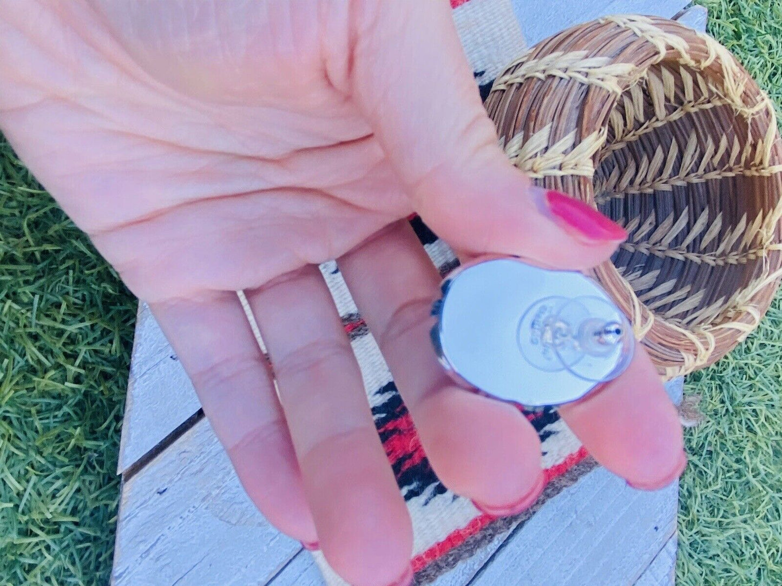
**Find the true width of the oval earring. Use inches.**
Around 0.9 in.

**What's the physical length of the oval earring? Use inches.**
Around 1.4 in.

